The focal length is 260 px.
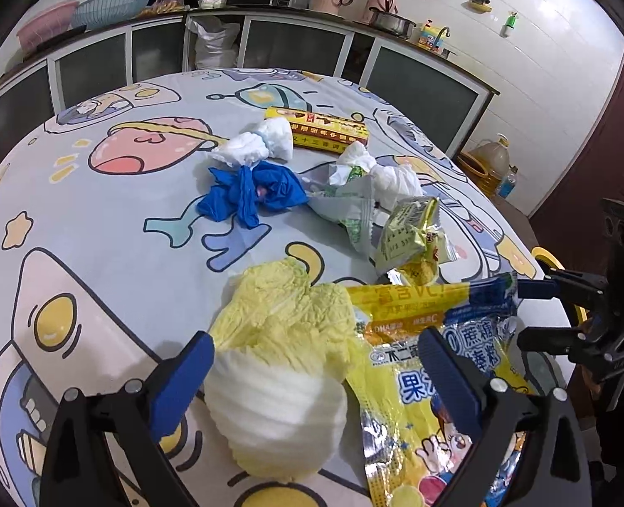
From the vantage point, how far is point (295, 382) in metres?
0.101

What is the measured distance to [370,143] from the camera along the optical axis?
336mm

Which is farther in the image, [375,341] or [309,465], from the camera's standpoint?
[375,341]

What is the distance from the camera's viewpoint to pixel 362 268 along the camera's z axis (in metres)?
0.190

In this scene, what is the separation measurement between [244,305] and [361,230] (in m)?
0.094

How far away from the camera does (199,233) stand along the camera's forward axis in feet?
0.574

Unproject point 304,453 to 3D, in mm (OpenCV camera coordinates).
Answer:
(-4, 89, 88)

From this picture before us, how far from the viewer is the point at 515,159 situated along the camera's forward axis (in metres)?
1.421

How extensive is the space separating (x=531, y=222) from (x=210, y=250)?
2.493 meters

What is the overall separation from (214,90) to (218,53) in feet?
4.040

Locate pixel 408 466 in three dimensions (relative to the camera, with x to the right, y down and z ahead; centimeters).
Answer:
(5.4, 11.9, 9.8)

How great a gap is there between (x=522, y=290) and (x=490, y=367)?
8.2 centimetres

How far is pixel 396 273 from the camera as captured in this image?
0.580ft

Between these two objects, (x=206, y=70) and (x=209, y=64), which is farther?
(x=209, y=64)

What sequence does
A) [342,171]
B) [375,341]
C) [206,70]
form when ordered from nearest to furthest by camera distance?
[375,341] < [342,171] < [206,70]

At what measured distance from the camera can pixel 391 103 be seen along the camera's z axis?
109.2cm

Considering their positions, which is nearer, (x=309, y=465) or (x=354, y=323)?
(x=309, y=465)

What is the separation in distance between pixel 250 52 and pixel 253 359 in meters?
1.546

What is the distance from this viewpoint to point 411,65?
903 millimetres

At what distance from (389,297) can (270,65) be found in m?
1.461

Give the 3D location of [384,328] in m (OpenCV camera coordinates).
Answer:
(0.047, 0.049, 0.157)

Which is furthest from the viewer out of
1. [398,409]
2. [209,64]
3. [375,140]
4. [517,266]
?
[209,64]

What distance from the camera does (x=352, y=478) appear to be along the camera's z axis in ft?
0.311
